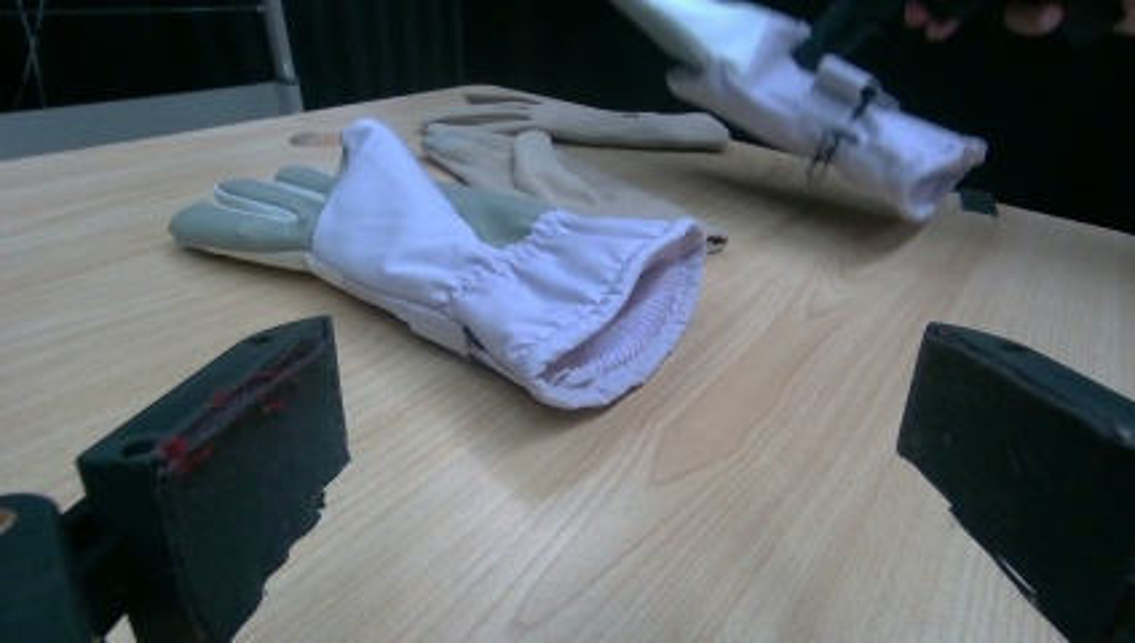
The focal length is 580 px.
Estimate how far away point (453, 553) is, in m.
0.148
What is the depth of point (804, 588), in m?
0.144
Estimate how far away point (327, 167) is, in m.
0.399
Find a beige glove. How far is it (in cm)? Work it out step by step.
Position in the image: (501, 113)
Opposite edges: (452, 109), (729, 134)
Size in pixels = sqrt((729 - 452)^2 + (134 - 109)^2) = 278 px
Real size ≈ 23.1 cm
Distance = focal length * real size / size in pixels = 580 * 23.1 / 278 = 48.2 cm
